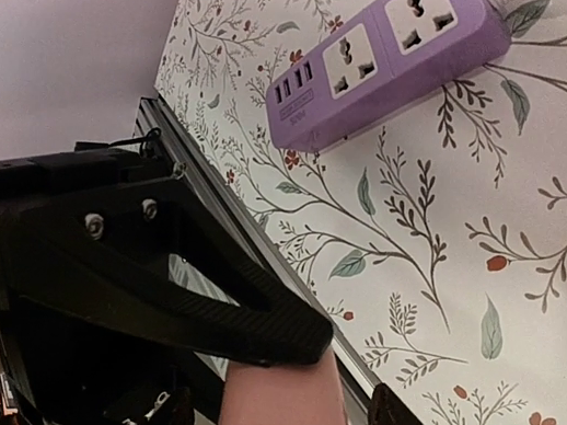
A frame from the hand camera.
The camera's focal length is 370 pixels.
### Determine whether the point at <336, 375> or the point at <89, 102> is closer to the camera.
the point at <336, 375>

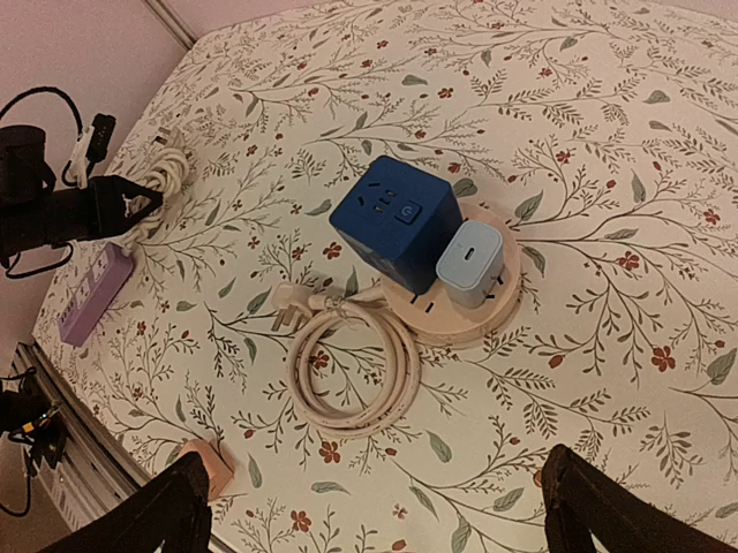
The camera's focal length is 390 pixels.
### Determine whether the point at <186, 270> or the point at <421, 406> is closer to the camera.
the point at <421, 406>

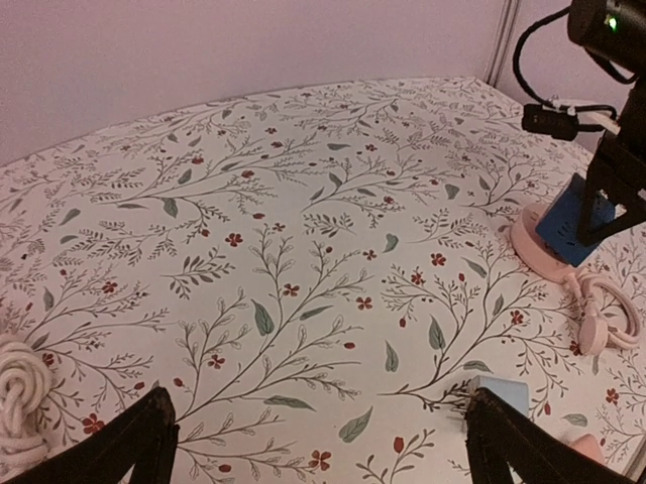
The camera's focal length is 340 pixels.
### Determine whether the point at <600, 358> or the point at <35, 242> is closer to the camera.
the point at <600, 358>

